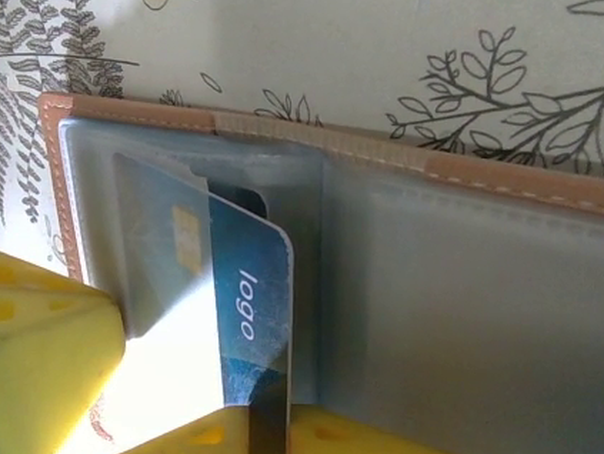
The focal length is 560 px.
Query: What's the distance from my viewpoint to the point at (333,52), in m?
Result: 0.084
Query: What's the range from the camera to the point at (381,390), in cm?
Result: 9.4
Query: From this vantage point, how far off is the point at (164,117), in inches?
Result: 4.3
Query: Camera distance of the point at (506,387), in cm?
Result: 8.0
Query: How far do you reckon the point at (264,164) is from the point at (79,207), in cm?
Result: 6.1
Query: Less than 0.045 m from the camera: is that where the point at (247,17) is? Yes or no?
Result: No.
